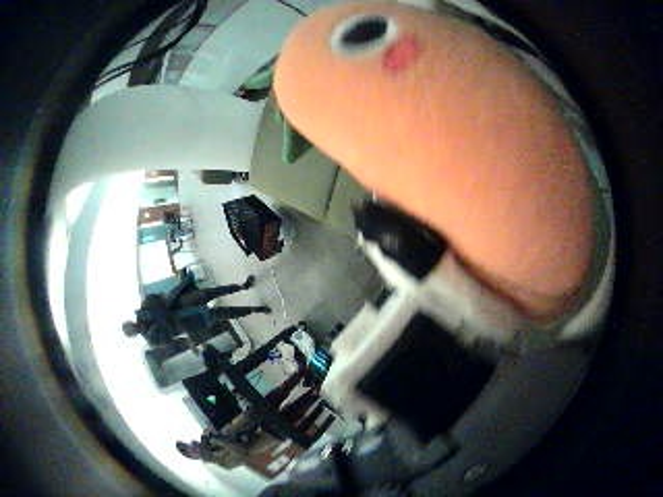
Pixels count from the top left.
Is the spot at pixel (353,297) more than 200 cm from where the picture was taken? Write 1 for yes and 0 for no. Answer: 0
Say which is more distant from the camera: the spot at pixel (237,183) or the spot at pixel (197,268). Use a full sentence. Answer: Of the spot at pixel (237,183) and the spot at pixel (197,268), the more remote from the camera is the spot at pixel (197,268).
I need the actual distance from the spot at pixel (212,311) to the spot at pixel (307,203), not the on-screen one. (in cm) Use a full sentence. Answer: Between the spot at pixel (212,311) and the spot at pixel (307,203), the distance is 148.2 cm.
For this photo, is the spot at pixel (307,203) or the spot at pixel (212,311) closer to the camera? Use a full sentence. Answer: Of the spot at pixel (307,203) and the spot at pixel (212,311), the camera is closer to the spot at pixel (307,203).
